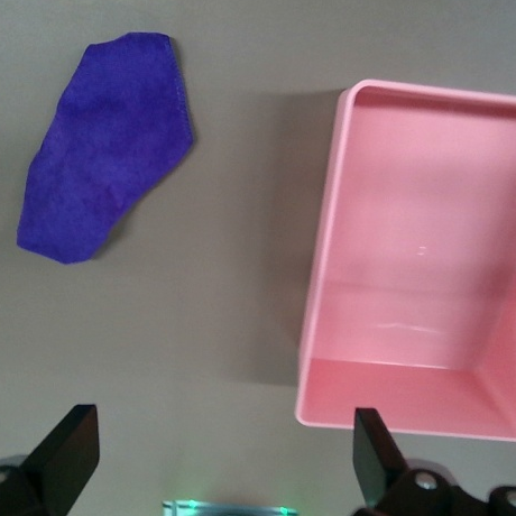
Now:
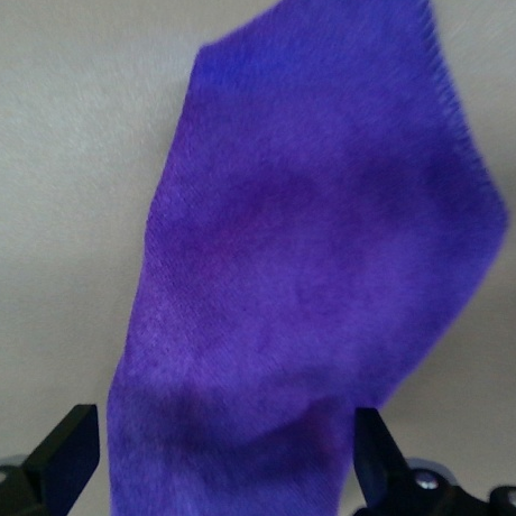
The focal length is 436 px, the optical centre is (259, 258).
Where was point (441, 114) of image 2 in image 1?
[176, 94]
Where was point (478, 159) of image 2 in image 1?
[185, 114]
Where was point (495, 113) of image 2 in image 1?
[196, 99]
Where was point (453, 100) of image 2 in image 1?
[181, 89]
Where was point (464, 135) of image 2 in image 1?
[182, 104]
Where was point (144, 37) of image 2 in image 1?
[69, 28]
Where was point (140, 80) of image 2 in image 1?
[65, 45]
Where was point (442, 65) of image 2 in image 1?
[179, 76]
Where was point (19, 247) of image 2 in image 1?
[1, 97]
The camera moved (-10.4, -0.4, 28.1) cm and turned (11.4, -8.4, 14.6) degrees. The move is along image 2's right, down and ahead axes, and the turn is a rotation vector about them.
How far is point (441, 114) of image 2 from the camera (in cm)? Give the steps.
In image 1: (176, 94)
Lens distortion: small
With the camera's turn undone = (176, 94) rotated by (-11.4, 8.4, -14.6) degrees = (218, 205)
Parallax in x = 218 - 441 = -223 px
Pixels from centre = 218 - 259 = -41 px
Depth = (focal length × move right - pixels from centre × move ahead) / parallax = (436 × (-10.4) - (-41) × 28.1) / (-223) = (-4534.4 - (-1152.1)) / (-223) = -3382.3 / (-223) = 15.2 cm
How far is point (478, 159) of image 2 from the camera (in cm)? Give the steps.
In image 1: (185, 114)
Lens distortion: small
With the camera's turn undone = (185, 114) rotated by (-11.4, 8.4, -14.6) degrees = (230, 220)
Parallax in x = 230 - 478 = -248 px
Pixels from centre = 230 - 259 = -29 px
Depth = (focal length × move right - pixels from centre × move ahead) / parallax = (436 × (-10.4) - (-29) × 28.1) / (-248) = (-4534.4 - (-814.9)) / (-248) = -3719.5 / (-248) = 15.0 cm
